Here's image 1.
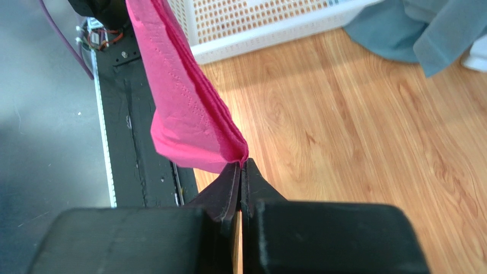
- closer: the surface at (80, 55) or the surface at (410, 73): The surface at (410, 73).
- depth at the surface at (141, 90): 18.6 inches.
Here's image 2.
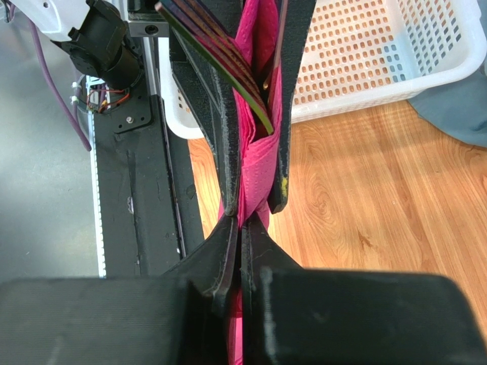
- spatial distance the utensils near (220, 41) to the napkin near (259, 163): 1.7 inches.
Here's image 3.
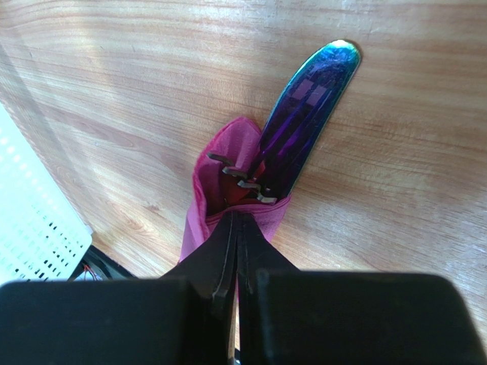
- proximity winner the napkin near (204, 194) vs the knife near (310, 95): The knife.
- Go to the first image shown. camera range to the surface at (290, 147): 15.6 inches.
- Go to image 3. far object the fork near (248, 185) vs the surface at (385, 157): The fork near (248, 185).
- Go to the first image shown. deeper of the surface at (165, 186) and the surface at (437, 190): The surface at (165, 186).
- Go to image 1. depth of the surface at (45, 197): 18.9 inches.
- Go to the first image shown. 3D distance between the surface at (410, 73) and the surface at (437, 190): 6.9 inches.
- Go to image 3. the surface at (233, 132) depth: 4.8 inches.
